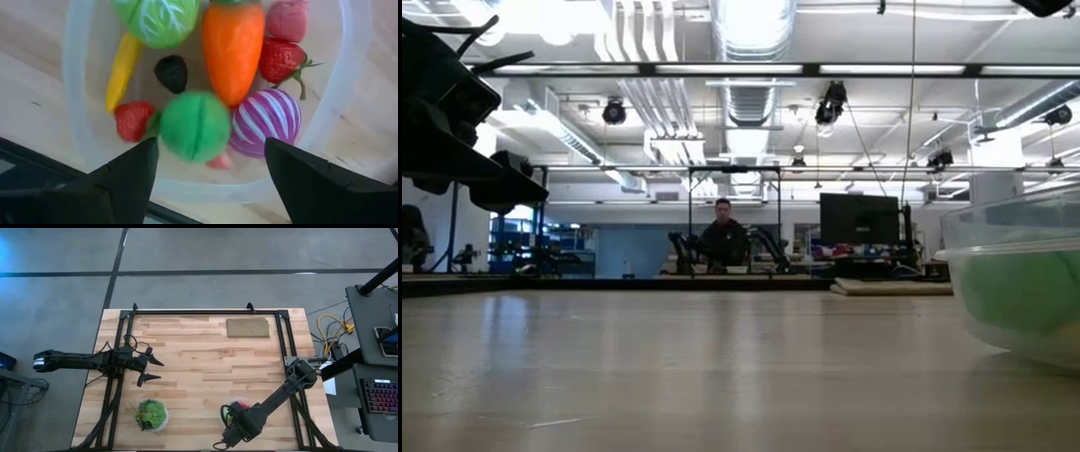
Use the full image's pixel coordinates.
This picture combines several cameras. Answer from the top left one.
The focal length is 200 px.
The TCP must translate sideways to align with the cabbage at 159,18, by 3.3 centimetres to the left.
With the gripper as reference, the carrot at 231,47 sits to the right.
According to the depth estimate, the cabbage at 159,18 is 11.2 centimetres from the camera.
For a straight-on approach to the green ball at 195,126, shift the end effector 1.3 centimetres to the left and 0.3 centimetres up.
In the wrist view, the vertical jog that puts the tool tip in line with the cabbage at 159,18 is 6.6 centimetres up.
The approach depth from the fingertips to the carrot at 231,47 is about 3.7 centimetres.
